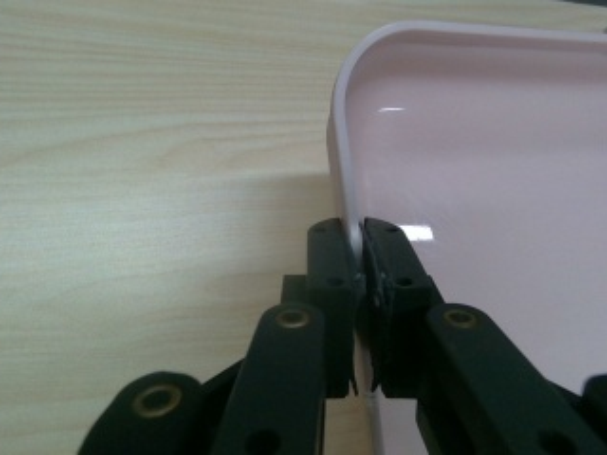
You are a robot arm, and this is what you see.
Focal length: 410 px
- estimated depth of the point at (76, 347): 7 in.
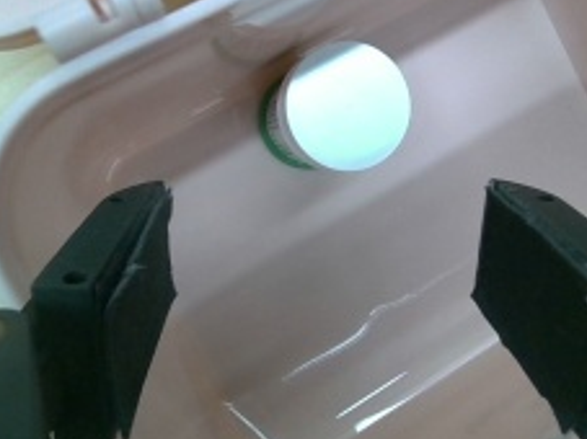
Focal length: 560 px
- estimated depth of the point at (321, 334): 9 in.
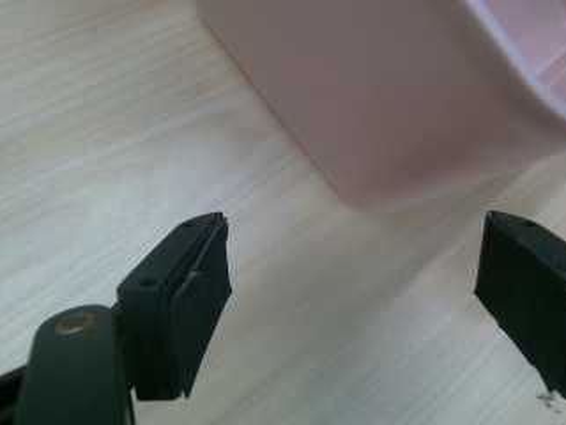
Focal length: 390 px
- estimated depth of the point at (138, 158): 7 in.
